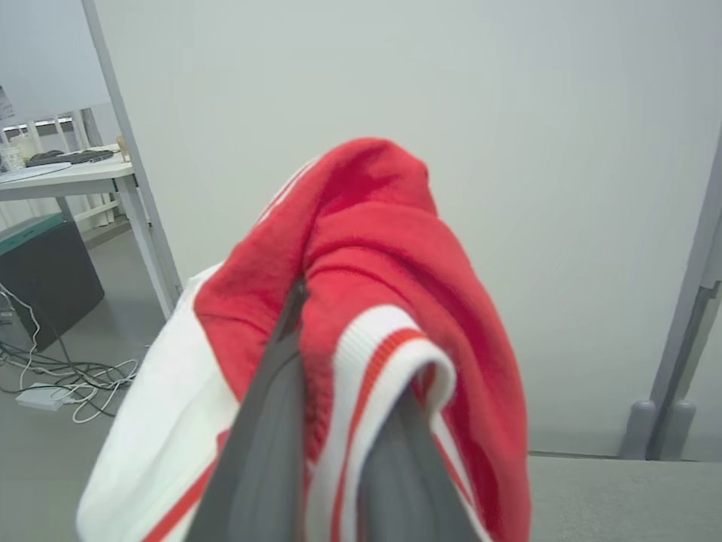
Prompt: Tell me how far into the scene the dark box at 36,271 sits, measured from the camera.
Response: 1.398 meters.

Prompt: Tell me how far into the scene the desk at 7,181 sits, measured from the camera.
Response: 0.842 meters.

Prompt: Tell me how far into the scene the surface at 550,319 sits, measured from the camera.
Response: 0.699 meters.

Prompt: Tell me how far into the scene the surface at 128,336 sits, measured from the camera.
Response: 1.506 meters.

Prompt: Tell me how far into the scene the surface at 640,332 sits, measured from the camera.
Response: 0.679 meters.

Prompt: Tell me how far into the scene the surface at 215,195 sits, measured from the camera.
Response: 0.702 meters.

